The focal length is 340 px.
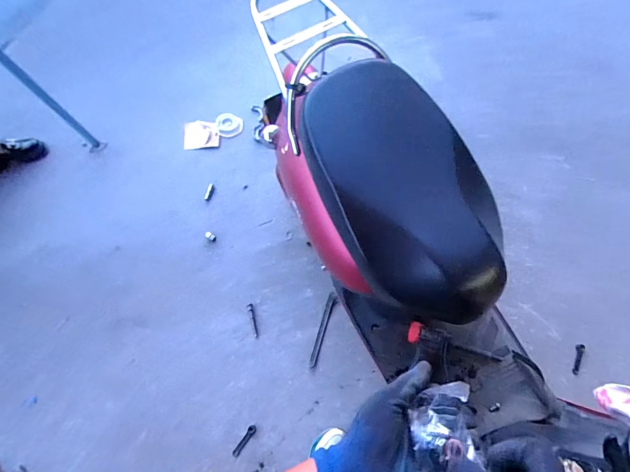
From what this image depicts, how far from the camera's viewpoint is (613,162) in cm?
132.9

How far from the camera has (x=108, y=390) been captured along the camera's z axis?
1142mm

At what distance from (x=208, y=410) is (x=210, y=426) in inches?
1.93

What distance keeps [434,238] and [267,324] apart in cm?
77.5

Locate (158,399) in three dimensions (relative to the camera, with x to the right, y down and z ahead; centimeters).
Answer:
(-50.3, 53.2, 112.1)

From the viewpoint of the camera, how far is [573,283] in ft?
3.95

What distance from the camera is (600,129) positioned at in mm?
1385

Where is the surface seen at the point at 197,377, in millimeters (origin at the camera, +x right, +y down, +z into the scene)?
(-391, 477, 1155)

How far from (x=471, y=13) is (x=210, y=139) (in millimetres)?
1234

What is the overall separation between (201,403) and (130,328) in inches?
14.78

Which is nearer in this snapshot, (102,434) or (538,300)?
(102,434)

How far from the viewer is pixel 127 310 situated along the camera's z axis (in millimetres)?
1266

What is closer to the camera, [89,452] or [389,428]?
[389,428]

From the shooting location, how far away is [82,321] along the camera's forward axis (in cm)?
127.4

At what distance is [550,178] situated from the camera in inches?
52.70

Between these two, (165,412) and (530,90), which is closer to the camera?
(165,412)

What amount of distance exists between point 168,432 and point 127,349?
32.3cm

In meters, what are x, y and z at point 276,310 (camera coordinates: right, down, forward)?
(-0.136, 0.275, 1.249)

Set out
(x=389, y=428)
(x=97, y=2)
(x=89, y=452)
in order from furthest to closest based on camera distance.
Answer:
(x=97, y=2) > (x=89, y=452) > (x=389, y=428)

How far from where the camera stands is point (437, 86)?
148.3cm

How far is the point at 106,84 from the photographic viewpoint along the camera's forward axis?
1292mm

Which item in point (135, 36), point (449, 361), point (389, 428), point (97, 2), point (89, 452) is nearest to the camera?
point (389, 428)

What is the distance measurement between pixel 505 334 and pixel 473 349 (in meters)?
0.12
